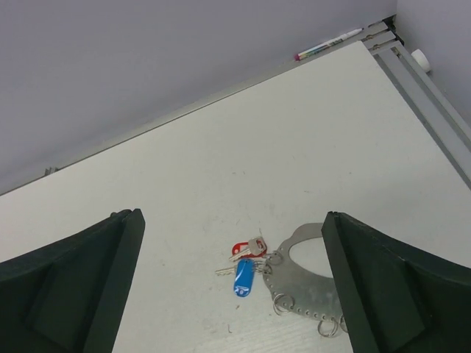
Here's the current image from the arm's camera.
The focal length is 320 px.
With a reach of 38 cm from the fingertips, would the gripper be unable to touch the blue-tagged key at [244, 276] without moving the arm? Answer yes or no.
=> no
Is the red-tagged key at [240, 245] too far for the gripper's fingertips, given they can travel 20 cm at most? Answer yes or no.
=> yes
